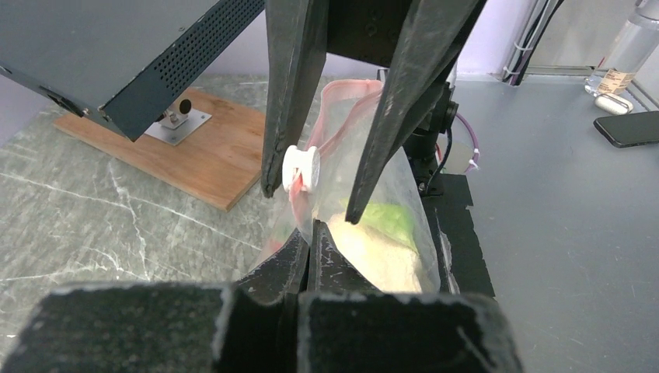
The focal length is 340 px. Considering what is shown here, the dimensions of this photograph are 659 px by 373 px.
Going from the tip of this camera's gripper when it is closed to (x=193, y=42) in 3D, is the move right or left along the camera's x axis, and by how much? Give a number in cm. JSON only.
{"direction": "left", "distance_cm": 11.4}

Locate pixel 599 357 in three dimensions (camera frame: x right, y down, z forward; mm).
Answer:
(301, 188, 369)

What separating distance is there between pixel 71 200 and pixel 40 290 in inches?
6.16

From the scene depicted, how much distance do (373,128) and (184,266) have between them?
422mm

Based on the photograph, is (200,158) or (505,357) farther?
(200,158)

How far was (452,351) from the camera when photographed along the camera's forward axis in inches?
1.19

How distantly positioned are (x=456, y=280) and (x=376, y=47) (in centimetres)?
36.4

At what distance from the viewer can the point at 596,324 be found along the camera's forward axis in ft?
1.290

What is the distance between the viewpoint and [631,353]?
373mm

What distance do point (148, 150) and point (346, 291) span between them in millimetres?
614

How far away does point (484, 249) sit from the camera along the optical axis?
0.463m

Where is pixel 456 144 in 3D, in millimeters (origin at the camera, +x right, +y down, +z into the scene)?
(231, -80, 605)

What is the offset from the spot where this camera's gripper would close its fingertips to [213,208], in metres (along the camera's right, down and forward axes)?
(-0.172, 0.013, 0.367)

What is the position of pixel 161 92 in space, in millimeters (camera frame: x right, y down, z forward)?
(-144, -83, 287)

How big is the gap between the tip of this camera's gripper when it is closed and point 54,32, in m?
0.323

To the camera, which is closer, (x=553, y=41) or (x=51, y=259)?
(x=51, y=259)

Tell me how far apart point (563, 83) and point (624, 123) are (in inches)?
6.45

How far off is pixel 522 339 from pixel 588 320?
0.298 ft

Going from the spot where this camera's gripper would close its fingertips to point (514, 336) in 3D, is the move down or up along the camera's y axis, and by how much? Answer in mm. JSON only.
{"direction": "down", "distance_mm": 154}

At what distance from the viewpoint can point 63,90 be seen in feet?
0.851

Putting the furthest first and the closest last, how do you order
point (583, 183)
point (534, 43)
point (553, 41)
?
1. point (553, 41)
2. point (534, 43)
3. point (583, 183)

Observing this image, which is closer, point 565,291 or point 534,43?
point 565,291

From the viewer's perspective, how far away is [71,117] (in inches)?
25.80

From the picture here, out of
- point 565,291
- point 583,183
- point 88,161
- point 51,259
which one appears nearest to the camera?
point 565,291

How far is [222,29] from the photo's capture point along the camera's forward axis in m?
0.319

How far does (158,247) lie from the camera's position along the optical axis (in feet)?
1.544

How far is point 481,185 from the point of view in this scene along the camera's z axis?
54.0 cm
